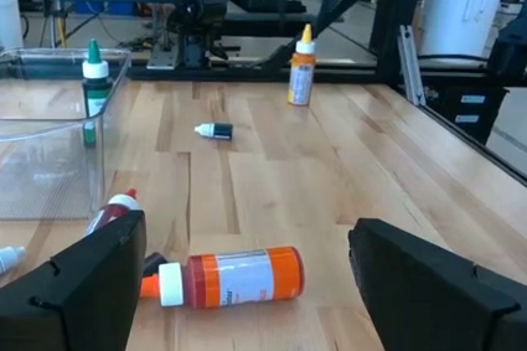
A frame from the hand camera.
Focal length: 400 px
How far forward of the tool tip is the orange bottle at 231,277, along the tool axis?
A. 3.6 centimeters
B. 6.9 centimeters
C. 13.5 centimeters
C. 13.5 centimeters
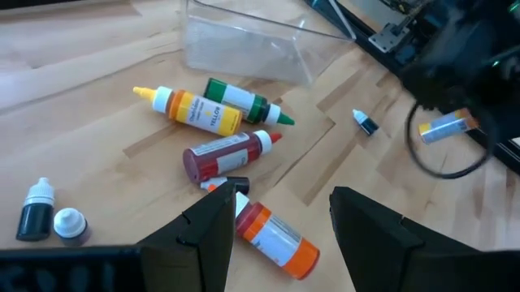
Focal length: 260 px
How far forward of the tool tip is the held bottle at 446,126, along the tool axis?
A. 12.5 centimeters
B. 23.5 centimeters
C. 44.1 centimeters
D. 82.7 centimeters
B. 23.5 centimeters
